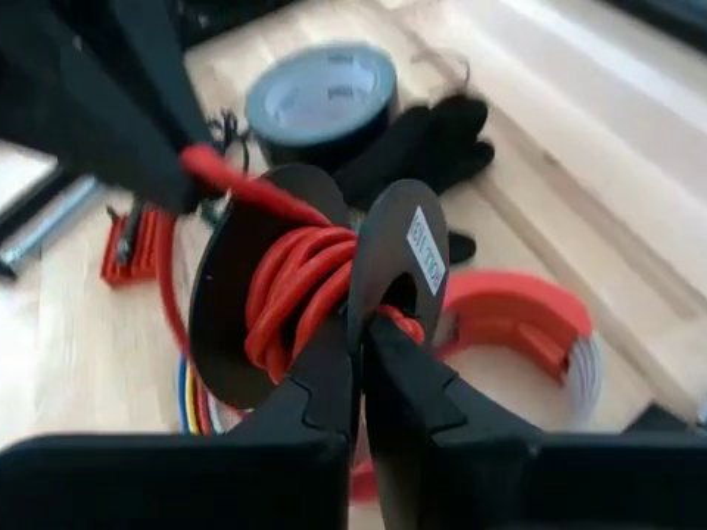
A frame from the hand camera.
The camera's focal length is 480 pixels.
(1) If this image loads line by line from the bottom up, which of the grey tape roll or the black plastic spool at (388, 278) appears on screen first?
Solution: the black plastic spool
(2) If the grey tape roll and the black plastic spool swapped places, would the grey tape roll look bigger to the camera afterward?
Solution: yes
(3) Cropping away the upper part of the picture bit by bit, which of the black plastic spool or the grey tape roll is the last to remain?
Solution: the black plastic spool
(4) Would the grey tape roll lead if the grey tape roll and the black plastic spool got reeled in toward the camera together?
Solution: no
